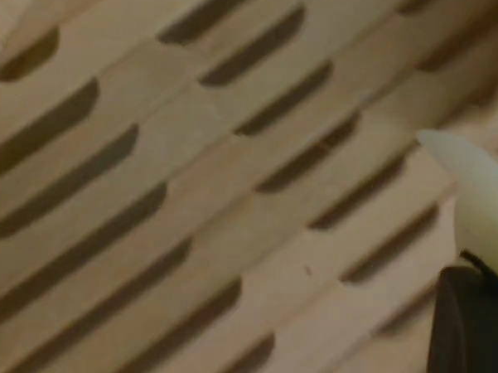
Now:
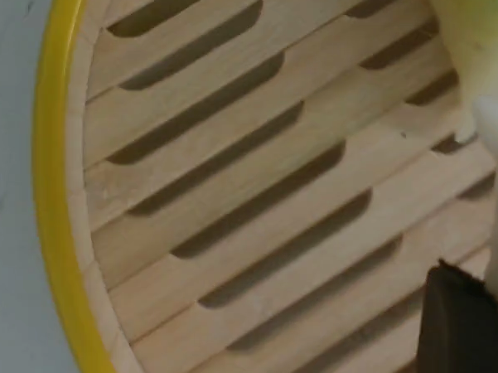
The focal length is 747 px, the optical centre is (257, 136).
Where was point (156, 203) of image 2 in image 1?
[26, 369]
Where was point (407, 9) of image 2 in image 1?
[301, 121]
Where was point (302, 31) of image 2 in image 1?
[184, 157]
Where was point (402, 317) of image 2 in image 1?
out of view
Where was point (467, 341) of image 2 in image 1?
on the gripper
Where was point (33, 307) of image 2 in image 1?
out of view
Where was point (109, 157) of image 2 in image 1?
out of view
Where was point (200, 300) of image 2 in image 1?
out of view
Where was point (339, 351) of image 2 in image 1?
out of view
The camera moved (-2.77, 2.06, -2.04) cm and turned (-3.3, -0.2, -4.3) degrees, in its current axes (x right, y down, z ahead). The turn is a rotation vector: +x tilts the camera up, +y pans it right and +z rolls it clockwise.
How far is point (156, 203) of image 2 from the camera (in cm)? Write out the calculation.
Same point in image 1: (26, 369)
Lens distortion: small
Without the rotation = (26, 369) rotated by (3.3, 0.2, 4.3) degrees = (17, 305)
Shift in x = 17 − 156 = -139 px
Pixels from centre = 17 − 257 = -240 px
Depth = (focal length × move right − pixels from centre × move ahead) / shift = (747 × (-2.77) − (-240) × (-2.04)) / (-139) = (-2069.19 − 489.6) / (-139) = -2558.79 / (-139) = 18.4 cm
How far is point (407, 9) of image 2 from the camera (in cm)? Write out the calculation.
Same point in image 1: (301, 121)
Lens distortion: small
Without the rotation = (301, 121) rotated by (3.3, 0.2, 4.3) degrees = (306, 81)
Shift in x = 306 − 407 = -101 px
Pixels from centre = 306 − 257 = 49 px
Depth = (focal length × move right − pixels from centre × move ahead) / shift = (747 × (-2.77) − 49 × (-2.04)) / (-101) = (-2069.19 − (-99.96)) / (-101) = -1969.23 / (-101) = 19.5 cm
